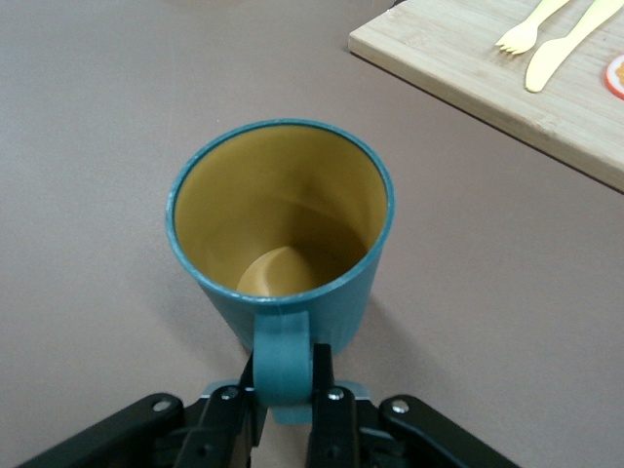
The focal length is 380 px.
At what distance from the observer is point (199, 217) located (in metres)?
0.16

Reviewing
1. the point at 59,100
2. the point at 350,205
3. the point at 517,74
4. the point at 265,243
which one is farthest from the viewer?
the point at 59,100

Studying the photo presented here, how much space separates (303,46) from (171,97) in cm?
13.5

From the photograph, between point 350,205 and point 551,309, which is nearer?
point 350,205

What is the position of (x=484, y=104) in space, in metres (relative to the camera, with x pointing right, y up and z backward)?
(0.130, 0.103, -0.289)

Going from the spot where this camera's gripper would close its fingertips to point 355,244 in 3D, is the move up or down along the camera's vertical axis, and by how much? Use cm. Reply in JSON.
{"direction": "up", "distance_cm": 5.9}

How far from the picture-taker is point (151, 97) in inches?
12.91

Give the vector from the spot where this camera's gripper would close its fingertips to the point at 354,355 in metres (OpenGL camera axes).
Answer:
(0.031, 0.000, -0.036)

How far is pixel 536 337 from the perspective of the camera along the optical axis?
202 millimetres

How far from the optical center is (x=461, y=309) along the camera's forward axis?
0.21 metres

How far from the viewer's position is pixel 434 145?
0.927ft

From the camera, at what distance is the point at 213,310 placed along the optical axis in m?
0.22

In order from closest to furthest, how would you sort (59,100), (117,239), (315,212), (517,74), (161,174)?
(315,212) < (117,239) < (161,174) < (517,74) < (59,100)

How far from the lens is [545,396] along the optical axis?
18.6 cm

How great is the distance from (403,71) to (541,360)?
0.25 metres

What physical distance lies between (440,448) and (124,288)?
20.0 cm

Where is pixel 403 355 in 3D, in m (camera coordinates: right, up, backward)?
(0.047, -0.062, -0.199)

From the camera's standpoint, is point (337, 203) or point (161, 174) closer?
point (337, 203)

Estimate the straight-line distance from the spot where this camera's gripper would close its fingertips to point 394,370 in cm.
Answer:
6.0

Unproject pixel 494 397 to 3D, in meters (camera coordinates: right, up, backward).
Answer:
(0.089, -0.079, -0.186)

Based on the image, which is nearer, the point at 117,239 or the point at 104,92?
the point at 117,239

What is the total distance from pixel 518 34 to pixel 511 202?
0.17 meters

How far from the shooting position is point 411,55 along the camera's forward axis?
323mm

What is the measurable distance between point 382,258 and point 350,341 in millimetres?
56

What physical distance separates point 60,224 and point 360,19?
333 millimetres

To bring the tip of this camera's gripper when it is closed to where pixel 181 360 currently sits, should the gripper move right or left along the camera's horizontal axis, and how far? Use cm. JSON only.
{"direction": "left", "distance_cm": 6.1}

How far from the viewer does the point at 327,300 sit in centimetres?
12.5
